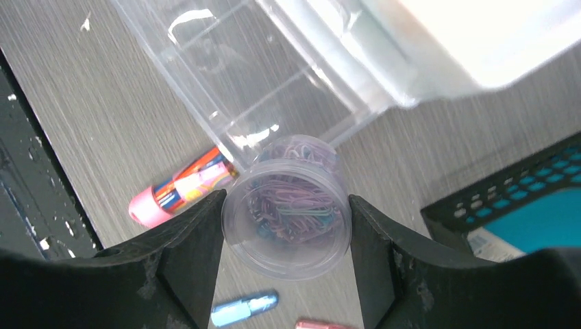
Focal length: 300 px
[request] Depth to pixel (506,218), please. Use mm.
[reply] about 331mm
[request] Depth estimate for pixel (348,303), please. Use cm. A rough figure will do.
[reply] about 39cm
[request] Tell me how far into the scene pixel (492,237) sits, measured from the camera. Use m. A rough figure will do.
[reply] about 0.32m
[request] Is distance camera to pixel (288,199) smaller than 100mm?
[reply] no
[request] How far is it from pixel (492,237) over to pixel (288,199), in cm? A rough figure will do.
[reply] about 29cm
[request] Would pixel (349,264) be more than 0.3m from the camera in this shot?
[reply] yes
